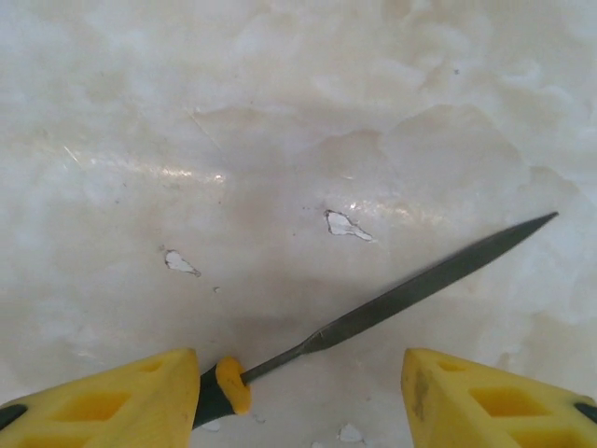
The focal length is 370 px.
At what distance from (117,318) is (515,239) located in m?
0.130

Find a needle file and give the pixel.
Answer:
[410,289]

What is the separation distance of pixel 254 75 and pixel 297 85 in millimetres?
13

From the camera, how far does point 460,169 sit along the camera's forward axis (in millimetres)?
116

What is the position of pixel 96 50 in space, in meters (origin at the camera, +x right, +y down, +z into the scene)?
(-0.058, -0.051, 0.104)

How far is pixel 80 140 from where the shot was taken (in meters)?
0.106

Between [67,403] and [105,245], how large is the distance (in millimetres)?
55

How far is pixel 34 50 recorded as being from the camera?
10.2 cm

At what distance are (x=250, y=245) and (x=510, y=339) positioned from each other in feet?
0.308

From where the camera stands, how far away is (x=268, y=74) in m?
0.108

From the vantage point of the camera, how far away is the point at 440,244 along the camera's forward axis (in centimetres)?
11.8

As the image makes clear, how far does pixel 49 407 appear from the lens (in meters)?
0.063

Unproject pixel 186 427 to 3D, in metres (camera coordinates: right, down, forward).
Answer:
(-0.026, 0.046, 0.085)

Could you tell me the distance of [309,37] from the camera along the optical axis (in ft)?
0.353

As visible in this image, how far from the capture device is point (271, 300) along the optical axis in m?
0.116
